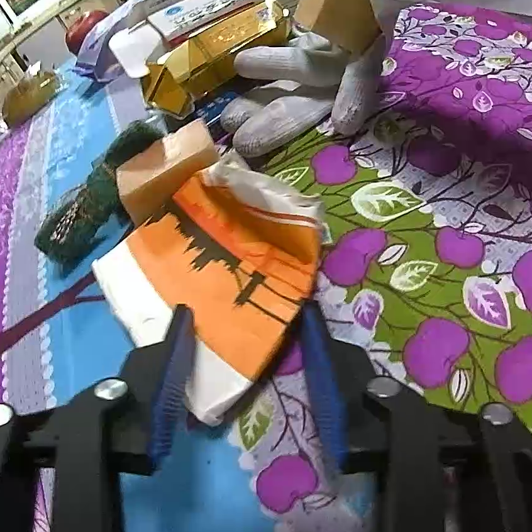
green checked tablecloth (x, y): not in the image
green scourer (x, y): [82, 211]
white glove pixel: [296, 104]
